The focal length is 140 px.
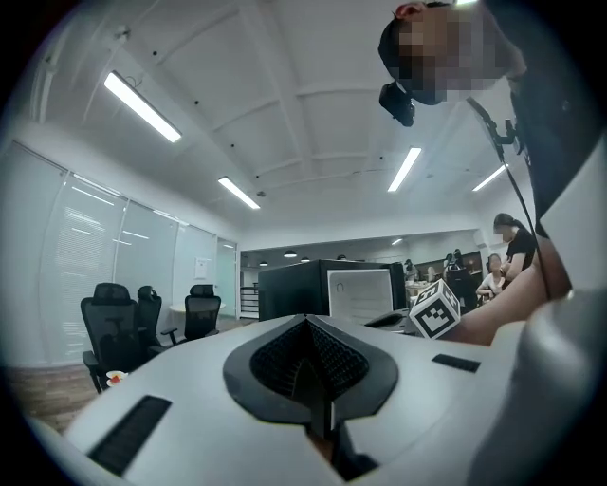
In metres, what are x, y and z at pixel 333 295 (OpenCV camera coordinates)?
(0.130, 0.219, 0.594)

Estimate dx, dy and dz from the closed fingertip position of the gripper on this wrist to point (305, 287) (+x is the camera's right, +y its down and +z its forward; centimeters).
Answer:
(-0.2, 4.0, 20.0)

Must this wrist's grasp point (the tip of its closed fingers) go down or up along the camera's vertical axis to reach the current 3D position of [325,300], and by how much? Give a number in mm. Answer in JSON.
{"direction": "down", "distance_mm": 58}

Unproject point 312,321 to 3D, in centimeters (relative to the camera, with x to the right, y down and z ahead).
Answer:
(0.7, 5.6, 9.8)

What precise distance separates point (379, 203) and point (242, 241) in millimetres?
4304

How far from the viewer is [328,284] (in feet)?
0.957

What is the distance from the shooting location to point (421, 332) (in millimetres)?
174

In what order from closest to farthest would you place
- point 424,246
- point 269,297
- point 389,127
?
point 269,297, point 389,127, point 424,246

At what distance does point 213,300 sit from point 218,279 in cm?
230.4

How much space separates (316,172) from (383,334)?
3.858 metres

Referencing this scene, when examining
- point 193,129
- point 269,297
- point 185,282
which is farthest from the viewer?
point 185,282

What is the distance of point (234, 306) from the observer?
3.887 m

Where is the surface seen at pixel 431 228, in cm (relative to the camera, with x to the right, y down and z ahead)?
(362.4, -48.0, 326.3)

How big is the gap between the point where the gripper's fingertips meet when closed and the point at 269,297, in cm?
37.2

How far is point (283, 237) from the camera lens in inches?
162.72

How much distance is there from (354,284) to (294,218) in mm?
3672

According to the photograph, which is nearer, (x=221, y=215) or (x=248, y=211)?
(x=221, y=215)

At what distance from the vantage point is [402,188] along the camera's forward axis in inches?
138.66

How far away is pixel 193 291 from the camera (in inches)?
62.09

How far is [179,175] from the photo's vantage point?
94.42 inches

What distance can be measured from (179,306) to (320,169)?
4244mm

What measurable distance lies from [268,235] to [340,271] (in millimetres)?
4082

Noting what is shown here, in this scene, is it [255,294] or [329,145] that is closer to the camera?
[329,145]

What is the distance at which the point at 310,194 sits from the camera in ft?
13.490

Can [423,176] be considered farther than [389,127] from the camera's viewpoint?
Yes

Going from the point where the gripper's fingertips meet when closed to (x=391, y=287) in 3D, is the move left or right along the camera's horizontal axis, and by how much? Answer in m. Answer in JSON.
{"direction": "right", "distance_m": 0.346}

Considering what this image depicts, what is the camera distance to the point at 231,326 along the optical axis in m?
3.239
